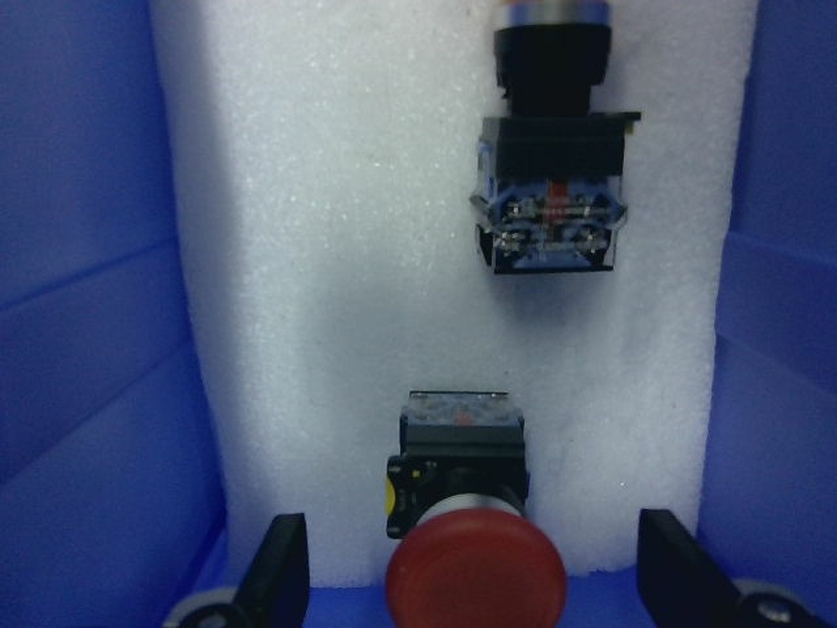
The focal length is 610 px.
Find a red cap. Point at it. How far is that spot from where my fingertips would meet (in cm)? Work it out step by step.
Where the fingertips would meet: at (469, 533), depth ≈ 16.0 cm
Red cap: at (475, 568), depth ≈ 12.4 cm
Forward = object depth - fingertip depth = 12.4 - 16.0 = -3.6 cm
Right of the fingertips ≈ -0.2 cm
Down from the fingertips ≈ -0.6 cm
Straight-line distance = √(forward² + right² + down²) = √((-3.6)² + (-0.2)² + (-0.6)²) = 3.7 cm
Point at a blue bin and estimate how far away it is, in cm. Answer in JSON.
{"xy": [111, 496], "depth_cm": 14.8}
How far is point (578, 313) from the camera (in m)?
0.191
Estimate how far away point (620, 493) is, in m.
0.208
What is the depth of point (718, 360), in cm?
19.4
